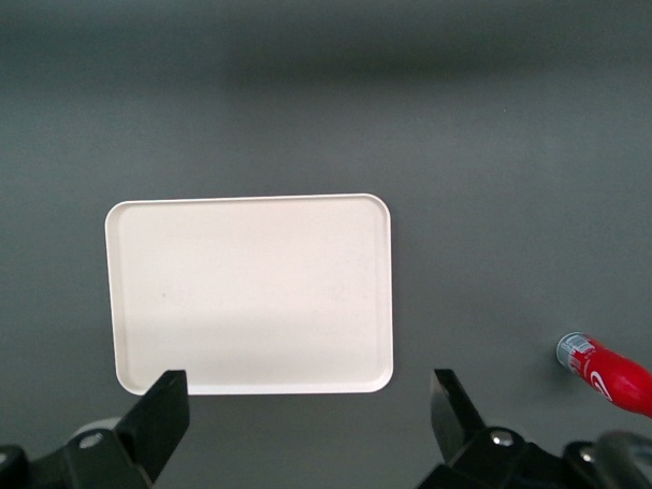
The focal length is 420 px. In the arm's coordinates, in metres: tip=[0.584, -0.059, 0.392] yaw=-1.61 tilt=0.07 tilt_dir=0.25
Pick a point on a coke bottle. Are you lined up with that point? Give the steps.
Coke bottle: at (617, 375)
Spot straight below the gripper: (332, 256)
Gap right in the image ≈ 0.309 m
Gap up in the image ≈ -0.125 m
Image right, in the arm's axes = (cos(yaw), sin(yaw)) = (cos(-1.61), sin(-1.61)) = (-0.039, -0.999)
Image up, in the arm's axes = (-sin(yaw), cos(yaw)) = (0.999, -0.039)
Move = gap right × image right + gap up × image up = 0.309 × (-0.039, -0.999) + (-0.125) × (0.999, -0.039) = (-0.137, -0.304) m
Target = tip + move = (0.584, -0.059) + (-0.137, -0.304) = (0.447, -0.363) m
Distance to move = √((-0.137)² + (-0.304)²) = 0.333 m
Lined up (within 0.02 m)? 0.333 ≥ 0.02, so no
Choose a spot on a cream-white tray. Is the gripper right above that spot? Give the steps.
Cream-white tray: at (250, 292)
Spot straight below the gripper: (332, 256)
Gap right in the image ≈ -0.112 m
Gap up in the image ≈ -0.047 m
Image right, in the arm's axes = (cos(yaw), sin(yaw)) = (cos(-1.61), sin(-1.61)) = (-0.039, -0.999)
Image up, in the arm's axes = (-sin(yaw), cos(yaw)) = (0.999, -0.039)
Move = gap right × image right + gap up × image up = -0.112 × (-0.039, -0.999) + (-0.047) × (0.999, -0.039) = (-0.043, 0.114) m
Target = tip + move = (0.584, -0.059) + (-0.043, 0.114) = (0.541, 0.055) m
Distance to move = √((-0.043)² + 0.114²) = 0.122 m
Lined up (within 0.02 m)? 0.122 ≥ 0.02, so no
